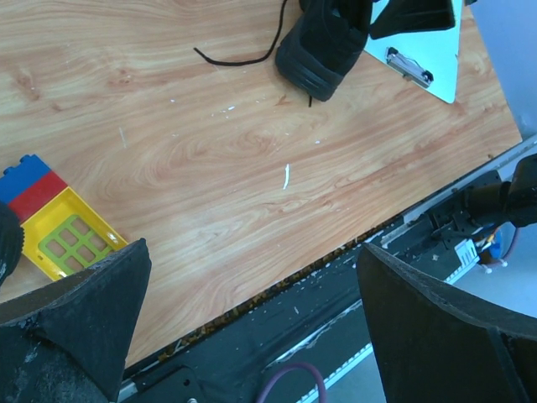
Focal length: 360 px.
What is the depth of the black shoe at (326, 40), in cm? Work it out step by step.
Physical span ~ 8.5 cm
Edge pixels: (295, 25), (358, 56)
Span in pixels = sqrt((358 - 295)**2 + (56 - 25)**2) = 70 px
Distance from the camera = focal length * physical span / span in pixels = 360 * 8.5 / 70 = 43.7 cm
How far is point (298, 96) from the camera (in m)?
0.482
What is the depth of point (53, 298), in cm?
8.5
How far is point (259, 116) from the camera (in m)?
0.451
